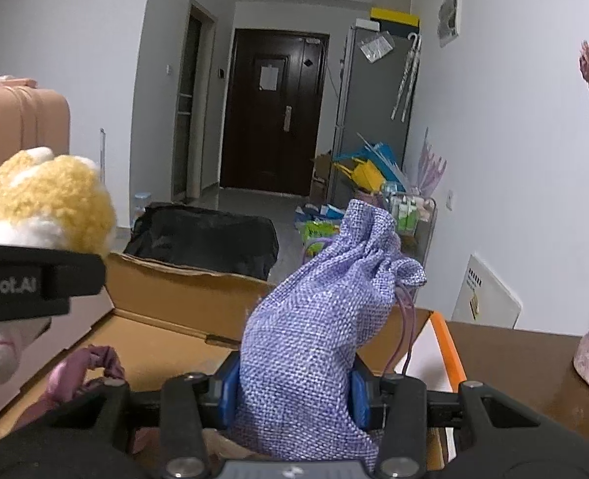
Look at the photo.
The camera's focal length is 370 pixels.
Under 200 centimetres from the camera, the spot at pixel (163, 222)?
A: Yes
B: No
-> A
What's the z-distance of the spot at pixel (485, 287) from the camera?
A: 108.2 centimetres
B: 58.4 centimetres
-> A
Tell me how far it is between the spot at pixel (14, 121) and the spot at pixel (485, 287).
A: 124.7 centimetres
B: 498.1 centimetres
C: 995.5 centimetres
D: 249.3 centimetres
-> A
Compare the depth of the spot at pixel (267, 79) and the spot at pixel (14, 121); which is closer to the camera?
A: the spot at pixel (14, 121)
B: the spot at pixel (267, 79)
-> A
